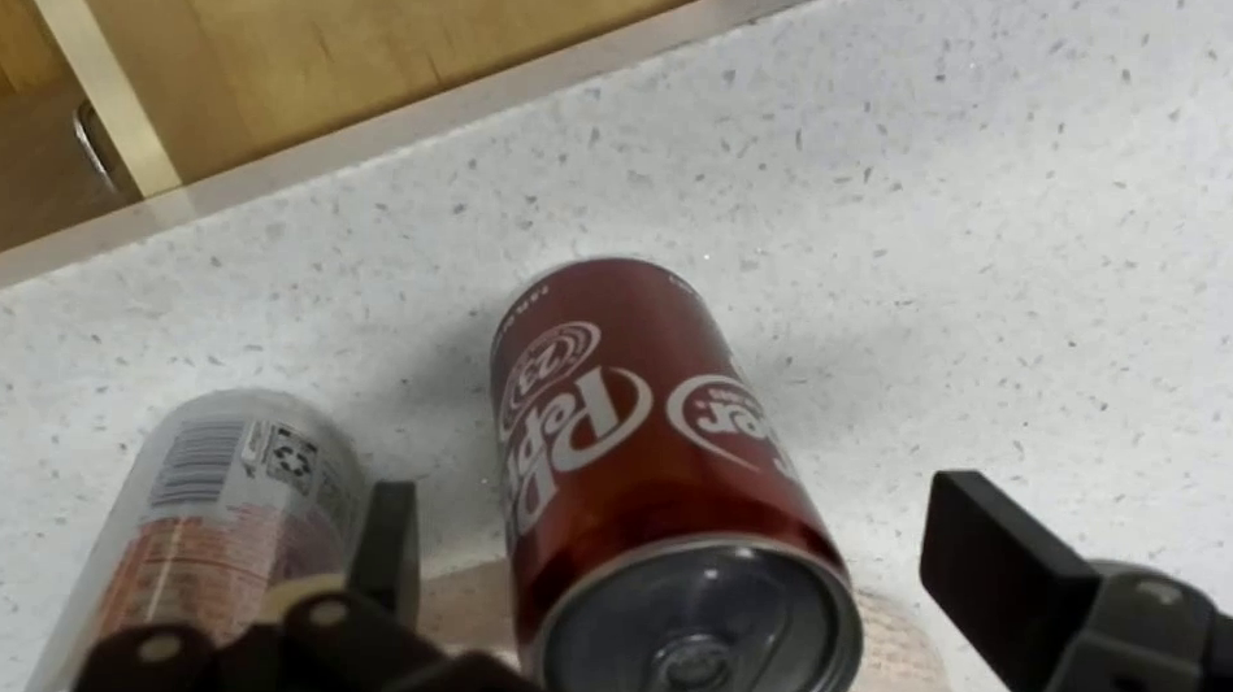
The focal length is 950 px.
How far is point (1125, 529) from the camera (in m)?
0.278
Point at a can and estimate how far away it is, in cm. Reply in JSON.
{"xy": [685, 604], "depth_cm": 14.9}
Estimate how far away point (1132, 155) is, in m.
0.216
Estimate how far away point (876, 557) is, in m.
0.277
